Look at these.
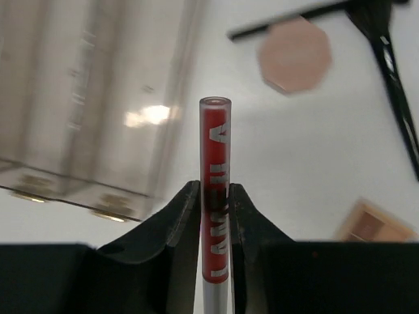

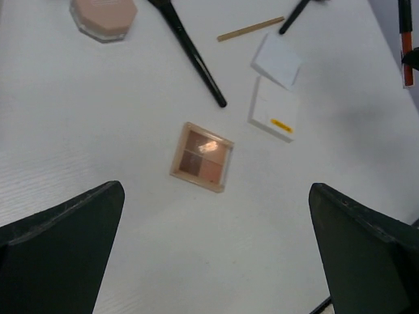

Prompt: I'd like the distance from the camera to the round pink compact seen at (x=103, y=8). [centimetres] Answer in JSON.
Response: {"answer_cm": 33.8}

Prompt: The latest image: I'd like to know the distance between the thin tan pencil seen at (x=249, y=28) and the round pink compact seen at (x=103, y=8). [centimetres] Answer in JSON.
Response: {"answer_cm": 22.6}

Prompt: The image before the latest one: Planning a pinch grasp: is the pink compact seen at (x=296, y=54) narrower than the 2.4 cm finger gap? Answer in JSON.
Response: {"answer": false}

